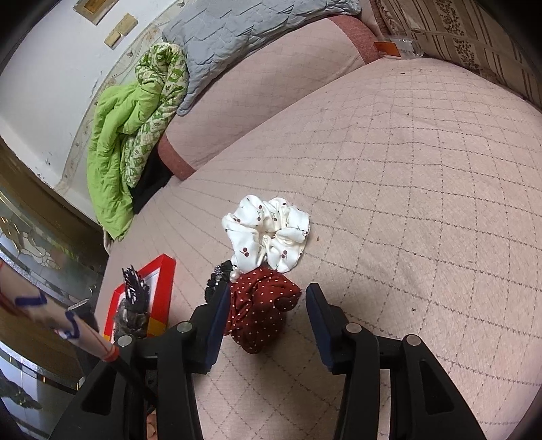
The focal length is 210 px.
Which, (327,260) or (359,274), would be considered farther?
(327,260)

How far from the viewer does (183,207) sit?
474mm

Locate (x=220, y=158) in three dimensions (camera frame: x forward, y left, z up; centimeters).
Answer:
(51.3, 12.3, 19.6)

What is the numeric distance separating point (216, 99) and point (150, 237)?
43.5 cm

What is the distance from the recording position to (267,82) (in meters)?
0.448

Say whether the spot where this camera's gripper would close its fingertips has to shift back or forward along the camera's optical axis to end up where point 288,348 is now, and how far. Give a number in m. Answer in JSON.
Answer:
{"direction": "forward", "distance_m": 0.028}

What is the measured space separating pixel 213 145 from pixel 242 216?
1.565 ft

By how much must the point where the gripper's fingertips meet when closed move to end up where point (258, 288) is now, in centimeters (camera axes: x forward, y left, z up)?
(4.8, 0.9, -1.1)

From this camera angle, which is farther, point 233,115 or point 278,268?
point 233,115

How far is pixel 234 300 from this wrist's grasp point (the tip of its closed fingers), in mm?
66

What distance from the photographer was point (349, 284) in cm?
16.0

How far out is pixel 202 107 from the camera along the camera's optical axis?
0.502 meters

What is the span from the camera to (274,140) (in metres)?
0.382

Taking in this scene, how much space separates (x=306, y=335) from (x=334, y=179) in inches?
6.84

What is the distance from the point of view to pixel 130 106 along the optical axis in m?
0.509

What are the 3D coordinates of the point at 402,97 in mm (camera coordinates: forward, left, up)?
(228, -216, 218)

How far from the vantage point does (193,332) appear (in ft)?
0.238

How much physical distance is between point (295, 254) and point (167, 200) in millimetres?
556

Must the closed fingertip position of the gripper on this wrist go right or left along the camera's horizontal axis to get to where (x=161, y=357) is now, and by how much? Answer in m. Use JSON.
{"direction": "left", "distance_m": 0.038}

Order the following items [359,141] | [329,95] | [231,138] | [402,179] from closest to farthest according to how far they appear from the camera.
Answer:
[402,179] → [359,141] → [329,95] → [231,138]

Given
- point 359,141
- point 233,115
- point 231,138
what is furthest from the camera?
point 231,138

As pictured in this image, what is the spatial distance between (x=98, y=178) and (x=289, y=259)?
0.901 meters

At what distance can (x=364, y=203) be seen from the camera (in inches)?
7.54

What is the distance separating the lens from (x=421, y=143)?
174 mm

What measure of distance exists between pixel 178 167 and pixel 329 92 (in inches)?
20.06

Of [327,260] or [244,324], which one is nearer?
[244,324]

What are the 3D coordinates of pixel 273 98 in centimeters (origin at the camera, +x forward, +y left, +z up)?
(47.6, -1.5, 36.4)
